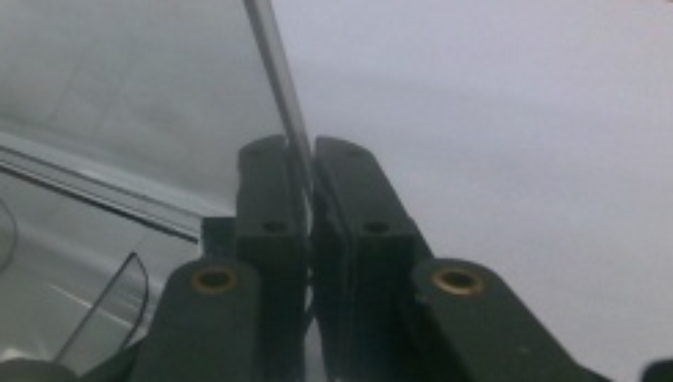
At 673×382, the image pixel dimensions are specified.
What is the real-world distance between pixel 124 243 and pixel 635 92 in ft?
0.632

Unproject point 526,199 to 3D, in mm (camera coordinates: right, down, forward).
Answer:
(61, 2, 207)

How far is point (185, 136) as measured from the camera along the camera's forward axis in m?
0.119

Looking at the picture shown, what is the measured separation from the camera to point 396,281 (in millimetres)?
78

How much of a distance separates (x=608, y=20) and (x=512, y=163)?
9.2 centimetres

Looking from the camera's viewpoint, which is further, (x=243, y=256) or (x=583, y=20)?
(x=583, y=20)

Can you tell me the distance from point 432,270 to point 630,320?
12.9 cm

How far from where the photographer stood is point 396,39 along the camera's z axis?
262 mm

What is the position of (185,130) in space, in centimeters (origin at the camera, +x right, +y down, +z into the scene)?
(-3.0, -1.2, 11.5)

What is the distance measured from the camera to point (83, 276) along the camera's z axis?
192 millimetres

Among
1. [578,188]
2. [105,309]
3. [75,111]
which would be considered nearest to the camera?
[75,111]

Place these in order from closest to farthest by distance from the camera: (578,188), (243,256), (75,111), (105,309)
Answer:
1. (243,256)
2. (75,111)
3. (105,309)
4. (578,188)

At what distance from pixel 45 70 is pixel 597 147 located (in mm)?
181

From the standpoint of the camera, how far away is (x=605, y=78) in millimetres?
240

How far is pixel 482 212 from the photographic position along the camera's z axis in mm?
204

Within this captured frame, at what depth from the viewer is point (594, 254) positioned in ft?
0.633

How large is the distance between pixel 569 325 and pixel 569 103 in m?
0.091

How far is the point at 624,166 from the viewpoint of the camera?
0.214m

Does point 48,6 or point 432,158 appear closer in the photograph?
point 48,6

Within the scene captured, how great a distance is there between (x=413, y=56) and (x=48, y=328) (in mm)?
175

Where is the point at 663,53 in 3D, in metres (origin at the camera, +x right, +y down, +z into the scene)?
(0.124, -0.054, 0.247)

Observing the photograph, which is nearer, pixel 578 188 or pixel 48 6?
pixel 48 6

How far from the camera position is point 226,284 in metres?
0.068
